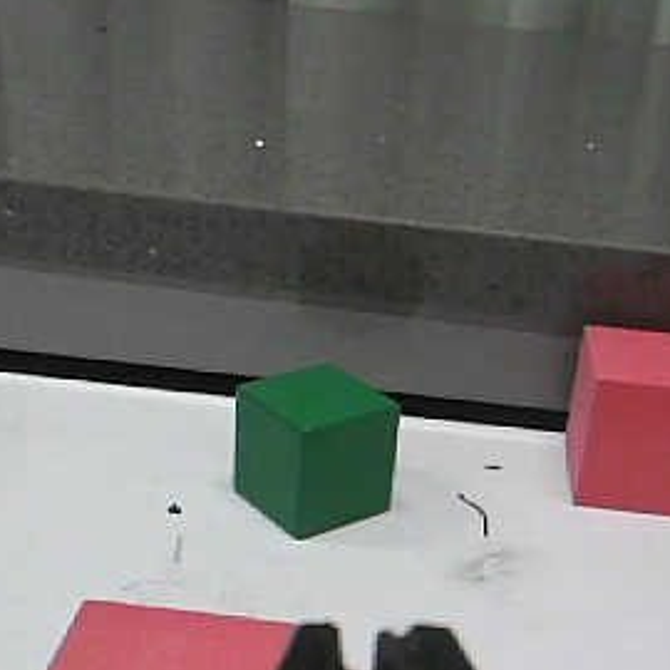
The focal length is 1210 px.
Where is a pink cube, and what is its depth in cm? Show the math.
Pixel: (658, 393)
Opposite edges: (642, 509), (663, 334)
Size in pixels = sqrt((663 - 642)^2 + (509 - 334)^2) = 176 px
Real size ≈ 7.8 cm
Depth = focal length * real size / size in pixels = 1210 * 7.8 / 176 = 53.6 cm
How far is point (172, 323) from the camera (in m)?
0.58
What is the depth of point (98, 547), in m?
0.46
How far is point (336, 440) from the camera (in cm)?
46.7
